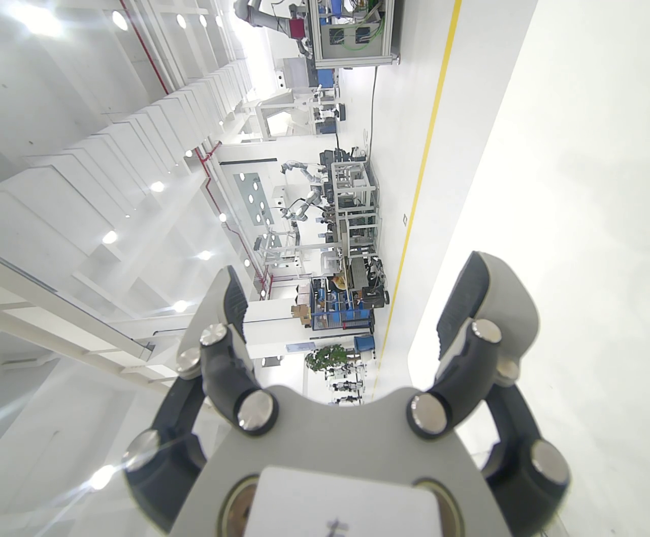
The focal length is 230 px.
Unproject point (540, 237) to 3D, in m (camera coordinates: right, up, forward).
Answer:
(0.216, 0.016, 0.249)

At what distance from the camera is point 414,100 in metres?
2.221

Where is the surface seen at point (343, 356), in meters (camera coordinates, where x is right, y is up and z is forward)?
(-0.021, -2.744, 5.914)

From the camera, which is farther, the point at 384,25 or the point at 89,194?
the point at 89,194

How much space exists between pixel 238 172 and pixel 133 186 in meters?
2.882

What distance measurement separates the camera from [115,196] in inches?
132.32

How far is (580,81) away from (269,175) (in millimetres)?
6712

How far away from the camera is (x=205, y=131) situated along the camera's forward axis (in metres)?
4.811

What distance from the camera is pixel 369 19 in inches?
90.12

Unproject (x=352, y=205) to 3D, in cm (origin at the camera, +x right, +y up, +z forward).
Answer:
(13.9, 81.2, 403.6)

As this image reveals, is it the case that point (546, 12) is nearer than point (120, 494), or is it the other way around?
point (546, 12)

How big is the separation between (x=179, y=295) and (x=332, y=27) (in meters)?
5.628

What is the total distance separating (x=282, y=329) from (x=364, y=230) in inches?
142.70

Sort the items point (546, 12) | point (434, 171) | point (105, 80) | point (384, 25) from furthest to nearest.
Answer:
1. point (105, 80)
2. point (384, 25)
3. point (434, 171)
4. point (546, 12)

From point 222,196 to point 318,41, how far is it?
15.671 feet

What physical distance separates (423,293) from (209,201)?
18.625ft

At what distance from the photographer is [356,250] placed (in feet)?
14.325

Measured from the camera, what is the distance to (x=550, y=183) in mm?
233

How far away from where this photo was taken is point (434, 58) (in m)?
1.755

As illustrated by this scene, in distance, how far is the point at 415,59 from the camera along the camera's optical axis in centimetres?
209.0

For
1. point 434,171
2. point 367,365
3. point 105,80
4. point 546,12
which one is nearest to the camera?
point 546,12

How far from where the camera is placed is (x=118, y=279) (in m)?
3.498

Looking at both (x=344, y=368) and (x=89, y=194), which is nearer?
(x=89, y=194)
